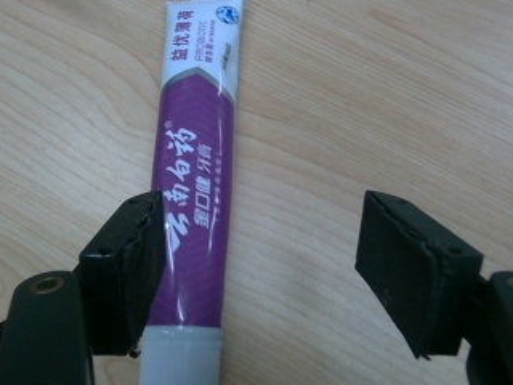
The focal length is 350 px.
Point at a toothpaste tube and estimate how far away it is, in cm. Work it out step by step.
Location: (194, 137)
Edges: (160, 190), (230, 195)
Size in pixels = √((230 − 160)² + (195 − 190)²) = 70 px
Real size ≈ 2.9 cm
Distance from the camera = focal length × real size / size in pixels = 350 × 2.9 / 70 = 14.5 cm
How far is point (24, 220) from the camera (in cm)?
15.9
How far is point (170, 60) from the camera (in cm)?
16.7
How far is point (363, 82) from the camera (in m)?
0.185
